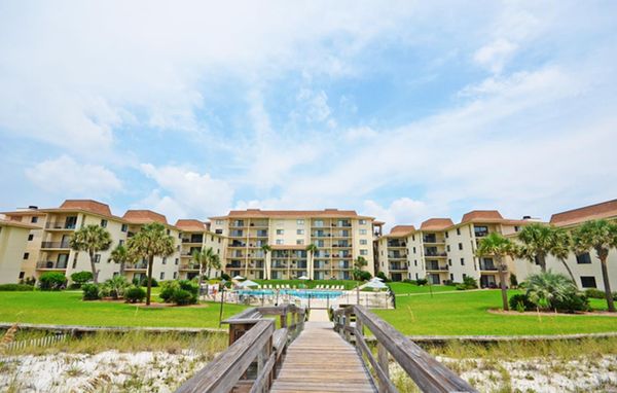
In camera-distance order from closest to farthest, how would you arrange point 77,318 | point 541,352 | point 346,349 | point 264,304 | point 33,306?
point 346,349 → point 541,352 → point 77,318 → point 33,306 → point 264,304

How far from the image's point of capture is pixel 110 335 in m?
9.90

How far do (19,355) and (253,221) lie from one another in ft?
166

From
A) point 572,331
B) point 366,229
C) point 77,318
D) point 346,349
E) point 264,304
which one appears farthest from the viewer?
point 366,229

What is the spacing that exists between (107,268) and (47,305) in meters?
23.3

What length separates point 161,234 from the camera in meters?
22.7

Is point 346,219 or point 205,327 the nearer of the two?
point 205,327

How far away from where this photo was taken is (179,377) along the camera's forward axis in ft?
23.2

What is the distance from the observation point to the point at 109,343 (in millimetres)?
9281

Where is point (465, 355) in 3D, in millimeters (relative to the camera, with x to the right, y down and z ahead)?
(4653, 4714, 8648)

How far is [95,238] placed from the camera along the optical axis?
3053cm

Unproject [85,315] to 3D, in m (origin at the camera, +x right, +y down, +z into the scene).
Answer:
(-11.47, 6.12, 15.02)

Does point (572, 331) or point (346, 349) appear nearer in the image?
point (346, 349)

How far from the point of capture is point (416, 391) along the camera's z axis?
5840 mm

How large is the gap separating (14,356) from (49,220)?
39292mm

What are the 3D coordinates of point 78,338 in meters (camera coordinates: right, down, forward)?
(-7.67, 4.75, 9.73)

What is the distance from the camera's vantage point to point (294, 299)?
26.3 metres

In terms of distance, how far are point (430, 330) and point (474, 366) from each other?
4377 mm

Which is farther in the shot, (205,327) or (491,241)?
(491,241)

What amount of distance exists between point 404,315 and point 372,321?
15962mm

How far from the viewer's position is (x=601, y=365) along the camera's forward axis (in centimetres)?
801

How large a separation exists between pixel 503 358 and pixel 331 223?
48.7 m

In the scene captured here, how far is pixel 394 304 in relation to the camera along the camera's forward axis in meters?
22.6
